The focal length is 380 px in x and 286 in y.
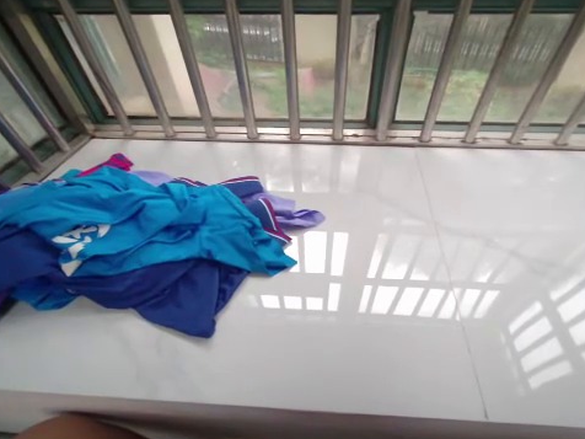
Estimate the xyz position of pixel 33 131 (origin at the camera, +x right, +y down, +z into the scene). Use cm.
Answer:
(-55.0, -25.0, 82.6)

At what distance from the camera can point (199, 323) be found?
20.38 inches

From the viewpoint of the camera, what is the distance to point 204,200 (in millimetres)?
602

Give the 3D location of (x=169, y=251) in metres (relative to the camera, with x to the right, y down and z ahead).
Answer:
(-0.173, 0.058, 0.558)

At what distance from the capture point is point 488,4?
1.947 ft

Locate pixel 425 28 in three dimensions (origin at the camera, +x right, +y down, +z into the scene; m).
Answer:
(0.273, -0.516, 0.732)

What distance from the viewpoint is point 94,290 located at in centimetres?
54.7

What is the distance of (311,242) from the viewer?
1322 millimetres

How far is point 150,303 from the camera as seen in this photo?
551 mm

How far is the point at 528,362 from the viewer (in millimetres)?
1651

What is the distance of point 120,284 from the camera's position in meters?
0.541

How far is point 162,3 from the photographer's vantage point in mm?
672
